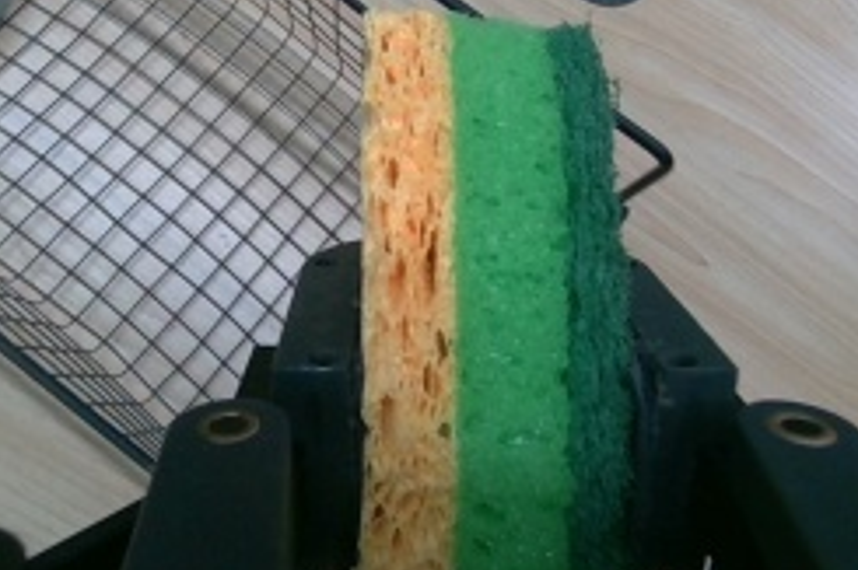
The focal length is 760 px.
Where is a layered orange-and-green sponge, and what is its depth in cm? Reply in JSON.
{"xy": [495, 271], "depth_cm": 7.5}
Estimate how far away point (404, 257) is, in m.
0.08
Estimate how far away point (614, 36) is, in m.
0.34
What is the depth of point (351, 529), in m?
0.08
